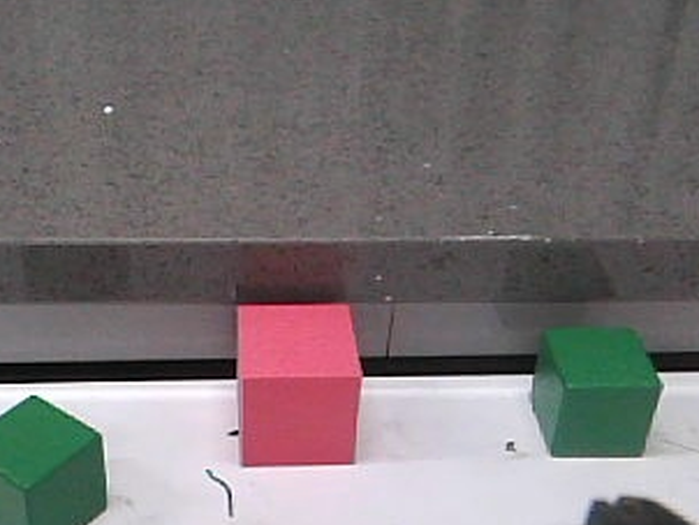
Q: Distance of the point at <408, 408> relative to the point at <665, 52>? [millimetres]
A: Estimated: 348 mm.
Q: Distance of the point at <209, 308> relative to the point at <482, 343>? [millimetres]
A: Estimated: 156 mm.
Q: Distance of the point at <461, 324> relative to the point at <464, 345>? [millimetres]
A: Estimated: 16 mm.
Q: Which would the camera see as farther away: the point at <665, 52> or the point at <408, 408>?
A: The point at <665, 52> is the farther one.
